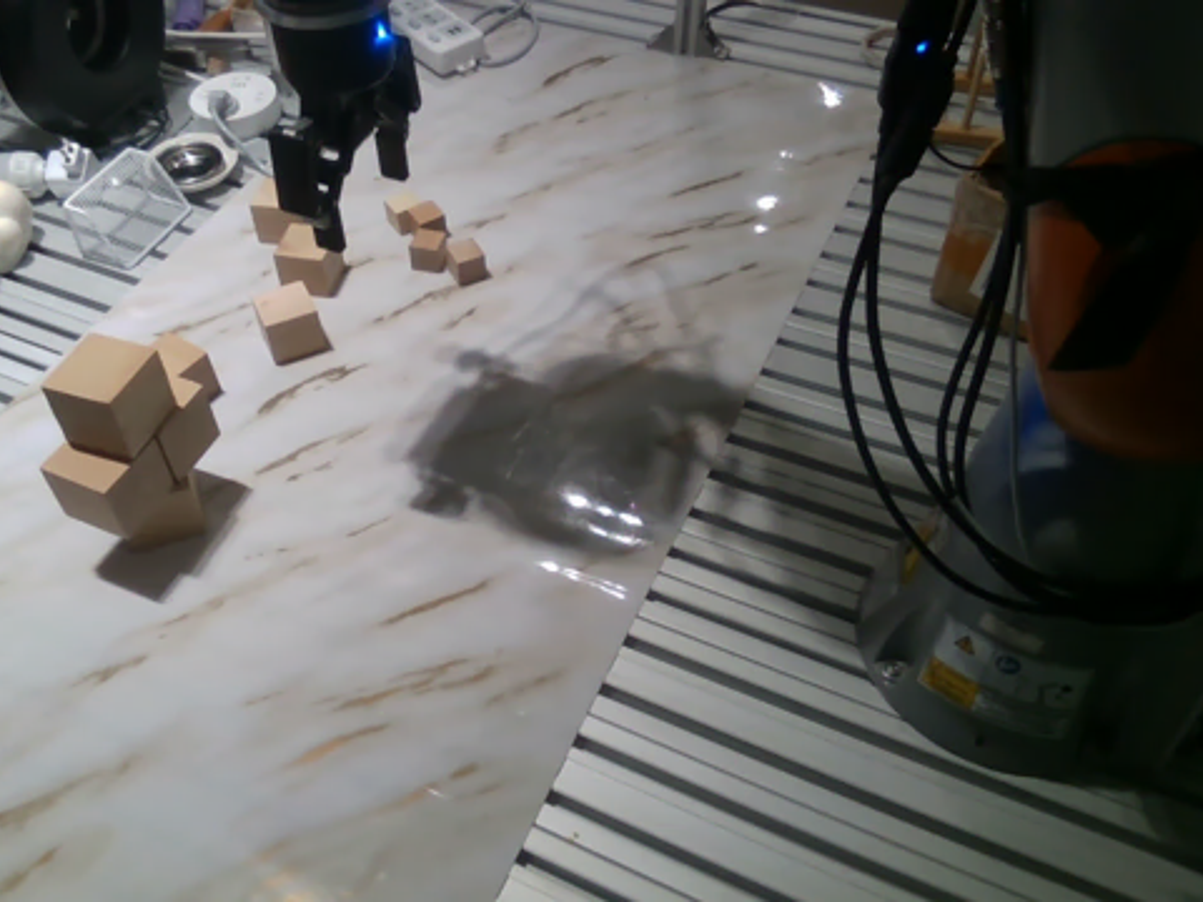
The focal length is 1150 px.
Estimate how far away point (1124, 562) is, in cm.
64.8
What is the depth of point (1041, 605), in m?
0.673
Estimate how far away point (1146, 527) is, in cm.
64.7
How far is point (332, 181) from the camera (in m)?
0.767
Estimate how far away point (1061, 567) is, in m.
0.657
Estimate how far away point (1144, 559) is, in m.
0.648
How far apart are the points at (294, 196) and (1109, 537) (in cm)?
53.8
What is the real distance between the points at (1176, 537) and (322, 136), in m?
0.567
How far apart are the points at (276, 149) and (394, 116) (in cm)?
10.7
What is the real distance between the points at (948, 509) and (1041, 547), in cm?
6.3
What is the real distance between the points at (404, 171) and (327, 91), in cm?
13.4
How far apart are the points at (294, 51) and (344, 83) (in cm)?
3.6
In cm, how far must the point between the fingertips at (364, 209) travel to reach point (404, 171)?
4.5
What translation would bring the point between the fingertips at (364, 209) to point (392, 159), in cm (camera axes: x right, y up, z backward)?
1.9, 4.0, -1.3
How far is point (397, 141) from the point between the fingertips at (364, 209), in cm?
5.4
